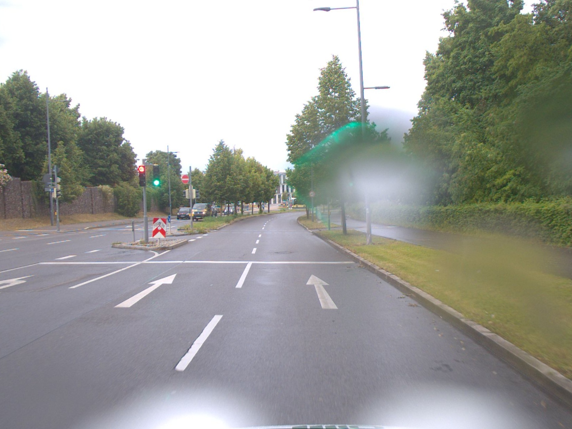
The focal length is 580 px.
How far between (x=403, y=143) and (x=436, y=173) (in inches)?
384

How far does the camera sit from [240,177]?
60.2 m

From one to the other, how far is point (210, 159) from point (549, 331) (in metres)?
56.5

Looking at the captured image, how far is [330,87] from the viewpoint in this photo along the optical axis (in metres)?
31.5

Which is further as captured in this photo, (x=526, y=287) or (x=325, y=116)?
(x=325, y=116)

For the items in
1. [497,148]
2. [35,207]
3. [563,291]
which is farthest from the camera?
[35,207]

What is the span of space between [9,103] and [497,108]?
1551 inches

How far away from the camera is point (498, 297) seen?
854 cm

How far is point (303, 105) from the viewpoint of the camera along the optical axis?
104 feet

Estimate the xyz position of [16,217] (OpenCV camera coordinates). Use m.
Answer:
(-19.97, 0.24, 43.63)

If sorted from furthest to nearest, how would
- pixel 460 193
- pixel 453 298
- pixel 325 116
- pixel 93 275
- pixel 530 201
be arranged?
pixel 325 116, pixel 460 193, pixel 530 201, pixel 93 275, pixel 453 298

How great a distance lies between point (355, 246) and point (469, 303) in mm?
12538

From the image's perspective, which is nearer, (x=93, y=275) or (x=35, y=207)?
(x=93, y=275)

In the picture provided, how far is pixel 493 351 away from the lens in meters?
6.11

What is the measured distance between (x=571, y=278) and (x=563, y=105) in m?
17.6

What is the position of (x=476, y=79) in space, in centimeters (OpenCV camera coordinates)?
(1154, -781, 3448)

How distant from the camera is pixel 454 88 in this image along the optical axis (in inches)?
1540

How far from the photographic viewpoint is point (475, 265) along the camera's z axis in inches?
491

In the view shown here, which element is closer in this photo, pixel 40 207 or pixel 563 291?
pixel 563 291

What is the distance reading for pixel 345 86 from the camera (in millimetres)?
30313

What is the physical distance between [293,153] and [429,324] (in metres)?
23.5

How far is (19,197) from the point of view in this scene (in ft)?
149

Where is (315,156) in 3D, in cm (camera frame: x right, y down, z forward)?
(160, -298, 3080)
